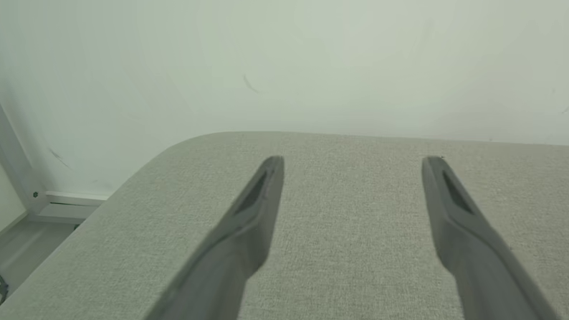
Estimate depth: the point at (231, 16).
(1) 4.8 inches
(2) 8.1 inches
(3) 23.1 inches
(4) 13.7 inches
(3)
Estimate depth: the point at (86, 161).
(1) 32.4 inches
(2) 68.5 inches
(1)
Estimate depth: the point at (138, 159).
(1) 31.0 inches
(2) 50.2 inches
(1)
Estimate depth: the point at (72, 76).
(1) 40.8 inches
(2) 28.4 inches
(2)
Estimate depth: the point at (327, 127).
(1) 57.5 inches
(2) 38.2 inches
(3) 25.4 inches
(3)
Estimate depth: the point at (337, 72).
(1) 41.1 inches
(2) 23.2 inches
(2)
